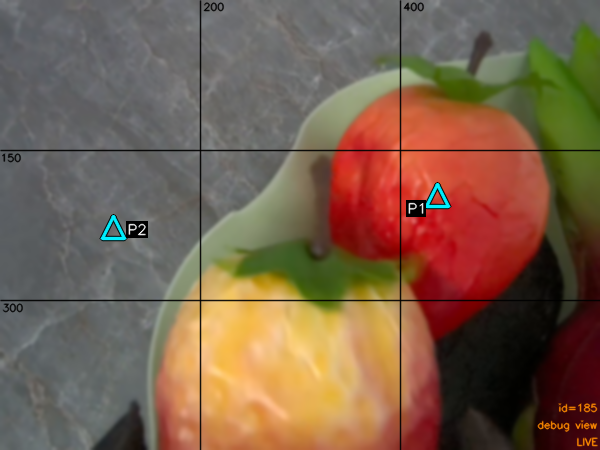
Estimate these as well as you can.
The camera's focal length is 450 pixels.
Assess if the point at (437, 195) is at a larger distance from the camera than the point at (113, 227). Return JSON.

{"estimate": false}

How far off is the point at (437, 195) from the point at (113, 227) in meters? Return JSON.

{"estimate_m": 0.138}

